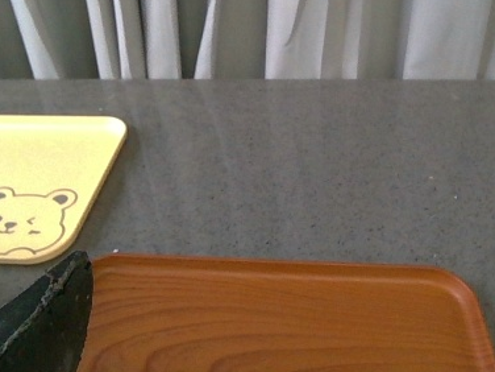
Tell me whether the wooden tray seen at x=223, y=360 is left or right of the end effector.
left
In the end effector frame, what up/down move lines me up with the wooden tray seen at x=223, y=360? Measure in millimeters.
227 mm down
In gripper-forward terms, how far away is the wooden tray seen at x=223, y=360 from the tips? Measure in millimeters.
156 mm
